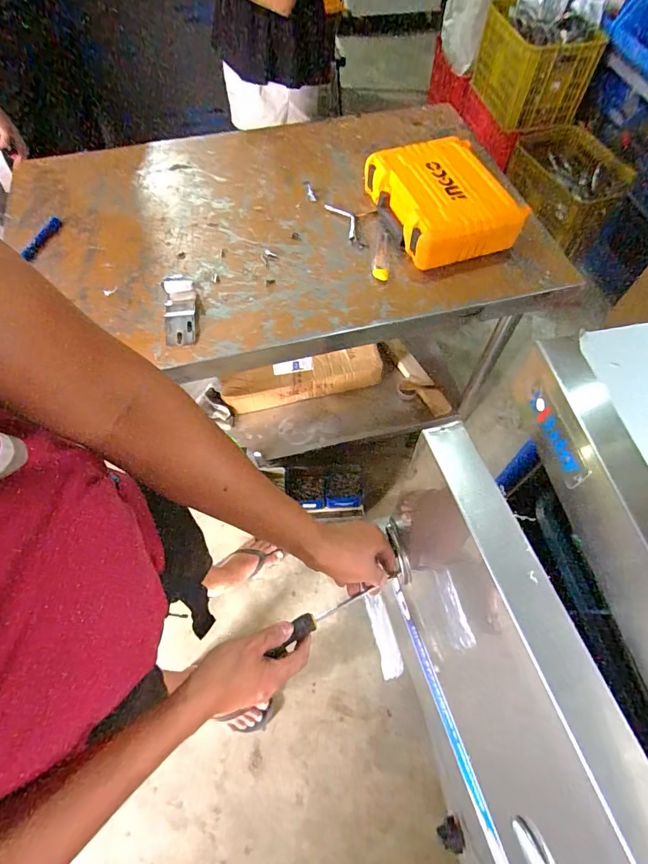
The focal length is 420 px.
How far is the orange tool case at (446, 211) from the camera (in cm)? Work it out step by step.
Edge pixels: (407, 144), (482, 257)
True size ~ 29.7 cm
Size in pixels = sqrt((482 - 407)**2 + (257 - 144)**2) = 136 px
Distance = focal length * true size / size in pixels = 420 * 29.7 / 136 = 91.7 cm
